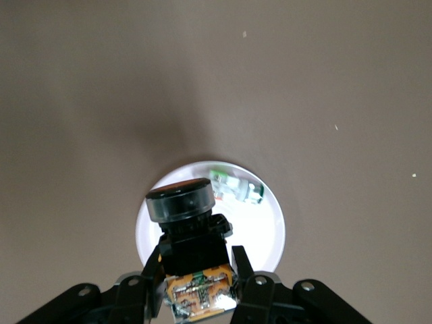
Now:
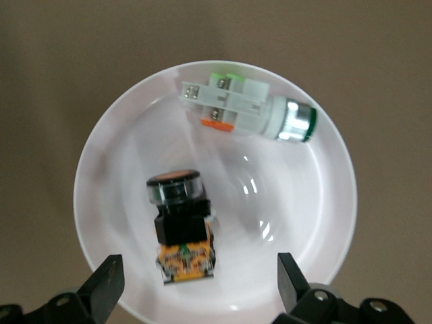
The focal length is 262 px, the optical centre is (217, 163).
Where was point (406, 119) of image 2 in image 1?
[315, 185]
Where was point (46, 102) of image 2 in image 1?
[117, 178]
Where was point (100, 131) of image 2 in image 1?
hidden
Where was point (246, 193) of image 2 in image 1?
hidden
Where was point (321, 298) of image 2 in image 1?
on the gripper
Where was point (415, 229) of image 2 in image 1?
[320, 244]
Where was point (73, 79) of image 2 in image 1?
[132, 166]
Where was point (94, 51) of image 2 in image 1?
[144, 150]
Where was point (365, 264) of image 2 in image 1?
[294, 263]
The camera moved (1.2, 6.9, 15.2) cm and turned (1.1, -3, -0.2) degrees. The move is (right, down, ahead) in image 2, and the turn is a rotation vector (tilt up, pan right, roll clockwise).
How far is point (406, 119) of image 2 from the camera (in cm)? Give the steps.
In image 1: (315, 185)
Lens distortion: small
Without the rotation = (315, 185) rotated by (-1.1, 3, 0.2) degrees = (331, 191)
Shift in x = 331 - 406 = -75 px
Pixels from centre = 331 - 217 = 114 px
Depth = (focal length * move right - pixels from centre * move ahead) / shift = (262 * 1.2 - 114 * 15.2) / (-75) = (314.4 - 1732.8) / (-75) = -1418.4 / (-75) = 18.9 cm
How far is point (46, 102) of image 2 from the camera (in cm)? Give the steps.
In image 1: (117, 178)
Lens distortion: small
Without the rotation = (117, 178) rotated by (-1.1, 3, 0.2) degrees = (132, 182)
Shift in x = 132 - 46 = 86 px
Pixels from centre = 132 - 217 = -85 px
Depth = (focal length * move right - pixels from centre * move ahead) / shift = (262 * 1.2 - (-85) * 15.2) / 86 = (314.4 - (-1292)) / 86 = 1606.4 / 86 = 18.7 cm
